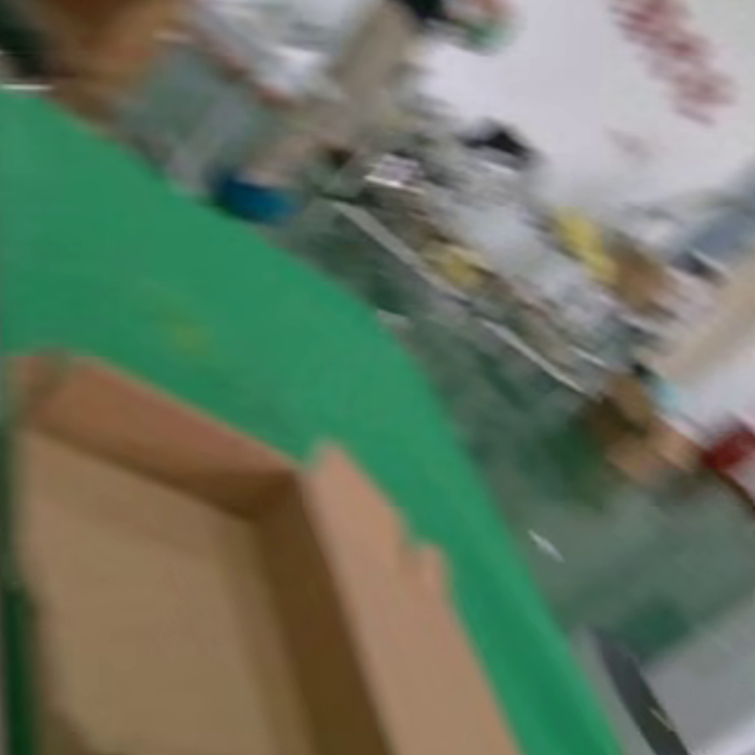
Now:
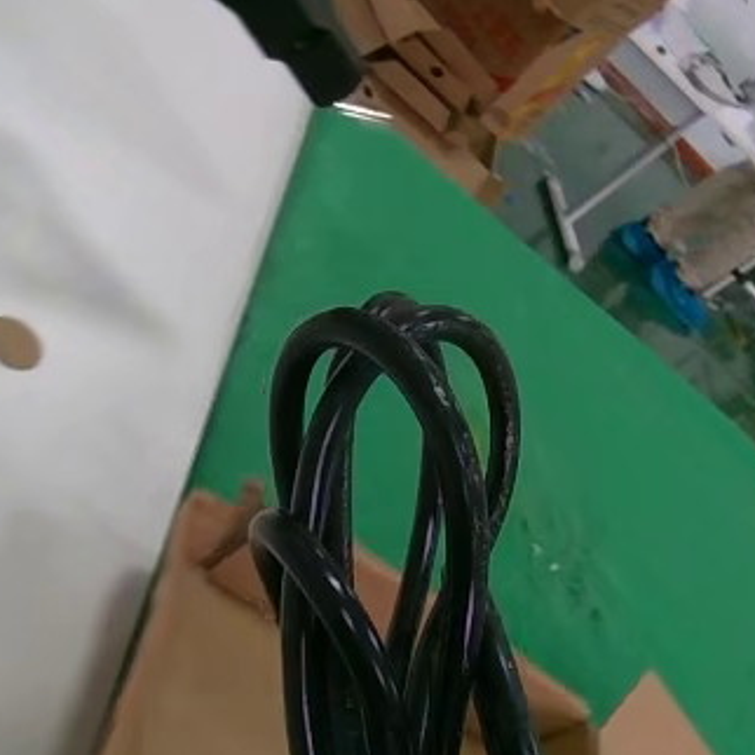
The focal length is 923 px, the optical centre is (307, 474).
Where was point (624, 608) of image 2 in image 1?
[305, 425]
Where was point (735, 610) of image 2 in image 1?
[381, 421]
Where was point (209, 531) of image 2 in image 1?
[24, 381]
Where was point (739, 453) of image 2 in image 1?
[361, 317]
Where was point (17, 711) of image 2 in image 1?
out of view
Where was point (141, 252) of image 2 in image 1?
out of view
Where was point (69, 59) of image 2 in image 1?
out of view
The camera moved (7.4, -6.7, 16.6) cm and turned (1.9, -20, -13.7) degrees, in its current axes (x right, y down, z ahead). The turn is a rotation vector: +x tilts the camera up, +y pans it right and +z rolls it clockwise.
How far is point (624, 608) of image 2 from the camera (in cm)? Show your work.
Same point in image 1: (305, 425)
Lens distortion: small
With the camera's turn undone = (305, 425) rotated by (-1.9, 20, 13.7) degrees = (646, 495)
Disparity in y = 495 - 608 = -113 px
Pixels from centre = 495 - 474 = 21 px
Depth = (focal length · move down - pixels from centre · move ahead) / disparity = (923 · (-6.7) - 21 · 16.6) / (-113) = (-6184.1 - 348.6) / (-113) = -6532.7 / (-113) = 57.8 cm
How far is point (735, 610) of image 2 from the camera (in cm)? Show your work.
Same point in image 1: (381, 421)
Lens distortion: small
With the camera's turn undone = (381, 421) rotated by (-1.9, 20, 13.7) degrees = (734, 510)
Disparity in y = 510 - 610 = -100 px
Pixels from centre = 510 - 474 = 36 px
Depth = (focal length · move down - pixels from centre · move ahead) / disparity = (923 · (-6.7) - 36 · 16.6) / (-100) = (-6184.1 - 597.6) / (-100) = -6781.7 / (-100) = 67.8 cm
